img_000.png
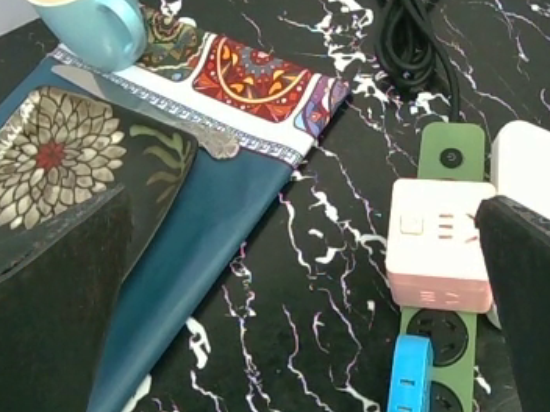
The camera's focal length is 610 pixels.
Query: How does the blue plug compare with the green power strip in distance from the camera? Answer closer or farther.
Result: closer
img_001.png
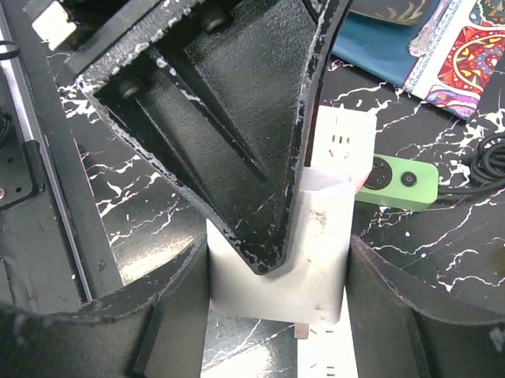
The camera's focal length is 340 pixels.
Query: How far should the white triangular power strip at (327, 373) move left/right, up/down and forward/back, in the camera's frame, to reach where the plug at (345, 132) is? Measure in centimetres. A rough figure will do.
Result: right 2, up 21 and forward 1
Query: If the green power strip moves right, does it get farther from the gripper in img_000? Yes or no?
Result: Yes
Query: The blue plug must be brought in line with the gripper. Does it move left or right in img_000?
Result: left
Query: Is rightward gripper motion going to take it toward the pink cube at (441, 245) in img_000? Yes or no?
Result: Yes
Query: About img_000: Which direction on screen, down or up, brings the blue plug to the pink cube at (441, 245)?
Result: up
